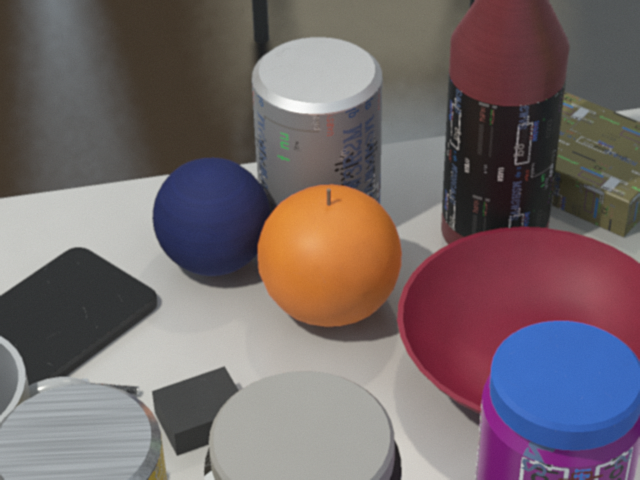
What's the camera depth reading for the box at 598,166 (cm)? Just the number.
87.7
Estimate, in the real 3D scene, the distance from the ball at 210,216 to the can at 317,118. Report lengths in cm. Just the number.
8.1
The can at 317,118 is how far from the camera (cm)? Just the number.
79.3
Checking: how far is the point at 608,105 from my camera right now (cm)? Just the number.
240.0
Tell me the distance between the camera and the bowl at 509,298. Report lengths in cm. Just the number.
82.2
